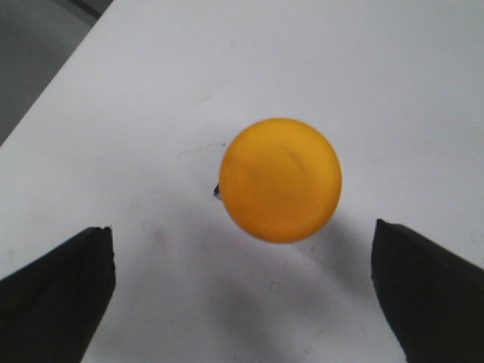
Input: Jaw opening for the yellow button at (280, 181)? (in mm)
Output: It measures about 38 millimeters.
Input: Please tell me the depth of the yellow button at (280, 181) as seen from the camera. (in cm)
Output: Roughly 11.3 centimeters from the viewpoint.
